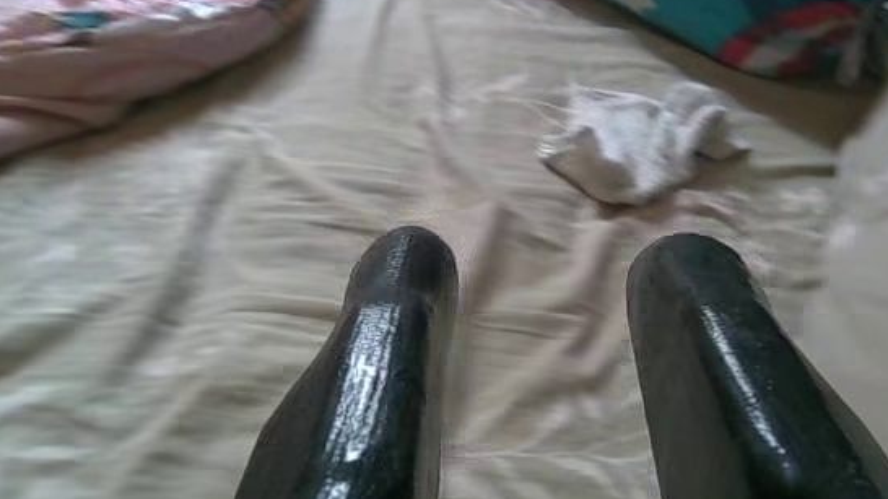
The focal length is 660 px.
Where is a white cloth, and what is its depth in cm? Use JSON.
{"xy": [626, 147], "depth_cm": 50.2}
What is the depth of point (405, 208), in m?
0.461
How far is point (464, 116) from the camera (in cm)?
54.7
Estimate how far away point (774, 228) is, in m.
0.464
